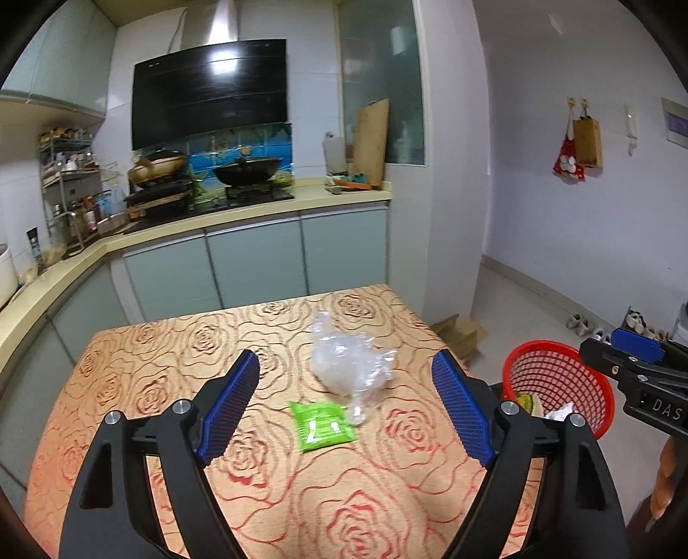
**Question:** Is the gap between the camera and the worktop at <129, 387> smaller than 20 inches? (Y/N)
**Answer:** Y

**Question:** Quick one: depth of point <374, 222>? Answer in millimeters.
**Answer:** Approximately 1088 millimeters

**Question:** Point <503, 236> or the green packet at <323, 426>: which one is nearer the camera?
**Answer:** The green packet at <323, 426>

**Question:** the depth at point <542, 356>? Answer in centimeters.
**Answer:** Approximately 34.0 centimeters

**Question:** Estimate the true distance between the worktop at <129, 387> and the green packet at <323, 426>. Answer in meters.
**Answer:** Approximately 0.295 meters

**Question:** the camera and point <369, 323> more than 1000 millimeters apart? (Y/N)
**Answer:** N

